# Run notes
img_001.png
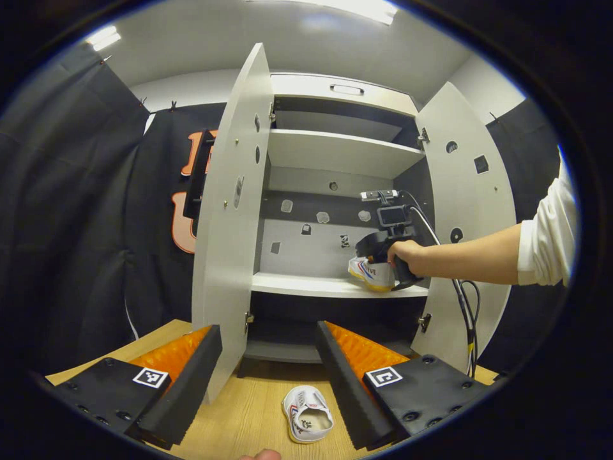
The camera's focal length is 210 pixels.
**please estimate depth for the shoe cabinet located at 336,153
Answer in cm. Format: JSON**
{"result_cm": 61.9}

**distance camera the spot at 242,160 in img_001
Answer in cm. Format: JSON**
{"result_cm": 27.7}

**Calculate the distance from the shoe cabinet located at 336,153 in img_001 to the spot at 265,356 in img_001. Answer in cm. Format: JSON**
{"result_cm": 68.1}

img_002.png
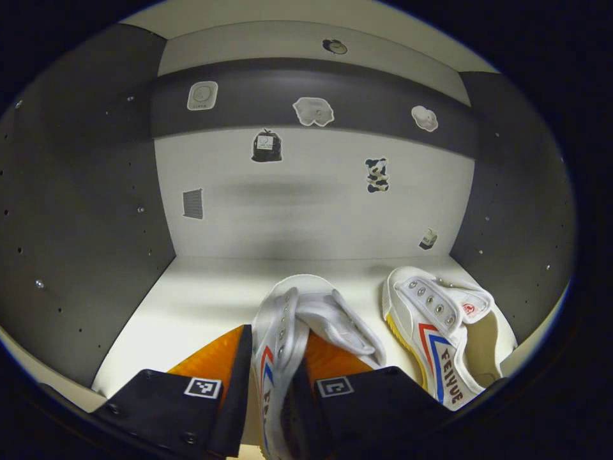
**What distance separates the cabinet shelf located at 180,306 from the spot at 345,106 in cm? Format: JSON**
{"result_cm": 33.4}

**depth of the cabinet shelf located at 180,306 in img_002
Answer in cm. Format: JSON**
{"result_cm": 19.0}

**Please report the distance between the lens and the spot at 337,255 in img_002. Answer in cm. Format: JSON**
{"result_cm": 31.4}

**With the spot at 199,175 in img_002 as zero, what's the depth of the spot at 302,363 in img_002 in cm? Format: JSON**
{"result_cm": -13.9}

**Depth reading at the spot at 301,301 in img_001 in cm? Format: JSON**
{"result_cm": 67.2}

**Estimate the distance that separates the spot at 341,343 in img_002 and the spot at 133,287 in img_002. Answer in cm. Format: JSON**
{"result_cm": 22.8}

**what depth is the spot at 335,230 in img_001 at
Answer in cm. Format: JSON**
{"result_cm": 74.2}

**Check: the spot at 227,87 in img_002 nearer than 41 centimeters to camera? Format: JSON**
{"result": true}

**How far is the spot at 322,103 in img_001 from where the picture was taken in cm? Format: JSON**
{"result_cm": 55.2}

